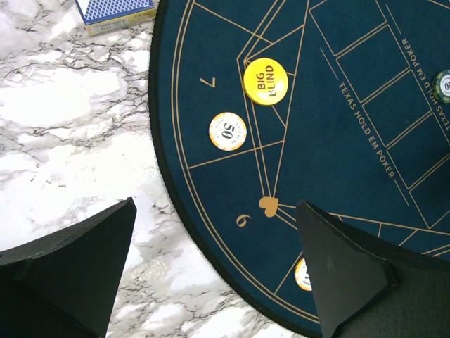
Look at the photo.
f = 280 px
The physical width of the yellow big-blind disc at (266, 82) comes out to 2 inches.
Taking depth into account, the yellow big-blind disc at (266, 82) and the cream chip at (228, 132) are 3 inches apart.
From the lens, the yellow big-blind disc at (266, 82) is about 12 inches away.
